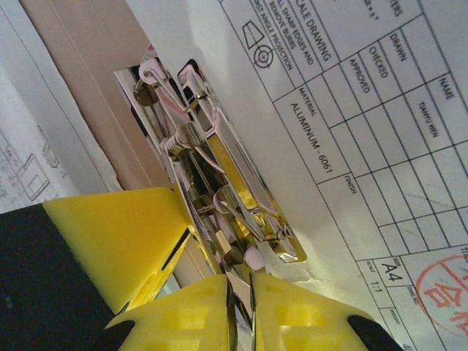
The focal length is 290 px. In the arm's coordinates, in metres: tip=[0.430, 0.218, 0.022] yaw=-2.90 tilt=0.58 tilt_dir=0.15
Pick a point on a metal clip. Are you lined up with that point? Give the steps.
Metal clip: at (212, 175)
Where the gripper would land: (245, 282)
Error right in the image ≈ -0.013 m
Error up in the image ≈ 0.035 m
Image right, in the arm's axes = (cos(yaw), sin(yaw)) = (cos(-2.90), sin(-2.90)) = (-0.971, -0.239)
Image up, in the arm's axes = (-sin(yaw), cos(yaw)) = (0.239, -0.971)
Move = error right · image right + error up · image up = -0.013 · (-0.971, -0.239) + 0.035 · (0.239, -0.971) = (0.021, -0.031) m
Goal = tip + move = (0.430, 0.218) + (0.021, -0.031) = (0.451, 0.187) m
Distance to move = √(0.021² + (-0.031)²) = 0.037 m
Lined up (within 0.02 m)? 0.037 ≥ 0.02, so no
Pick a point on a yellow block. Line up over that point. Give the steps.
Yellow block: at (117, 235)
Where the gripper would land: (245, 282)
Error right in the image ≈ -0.027 m
Error up in the image ≈ 0.023 m
Image right, in the arm's axes = (cos(yaw), sin(yaw)) = (cos(-2.90), sin(-2.90)) = (-0.971, -0.239)
Image up, in the arm's axes = (-sin(yaw), cos(yaw)) = (0.239, -0.971)
Move = error right · image right + error up · image up = -0.027 · (-0.971, -0.239) + 0.023 · (0.239, -0.971) = (0.032, -0.016) m
Goal = tip + move = (0.430, 0.218) + (0.032, -0.016) = (0.462, 0.202) m
Distance to move = √(0.032² + (-0.016)²) = 0.036 m
Already lined up (within 0.02 m)? 0.036 ≥ 0.02, so no
